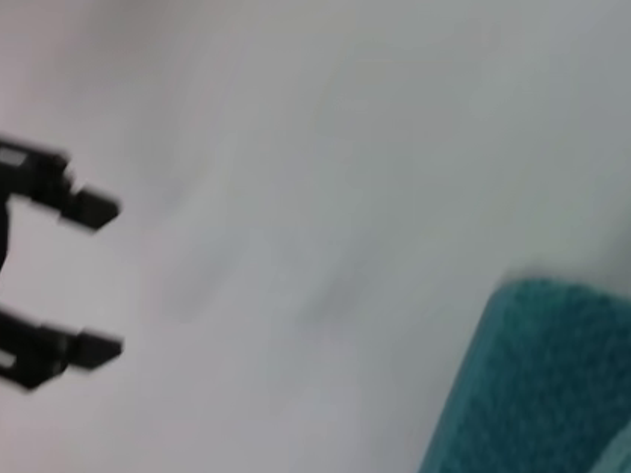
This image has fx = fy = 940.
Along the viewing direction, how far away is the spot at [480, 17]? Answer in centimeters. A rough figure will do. 36 cm
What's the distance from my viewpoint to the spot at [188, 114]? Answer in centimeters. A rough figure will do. 46 cm
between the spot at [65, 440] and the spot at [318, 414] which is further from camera The spot at [65, 440]
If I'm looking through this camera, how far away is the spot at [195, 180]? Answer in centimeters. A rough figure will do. 44 cm
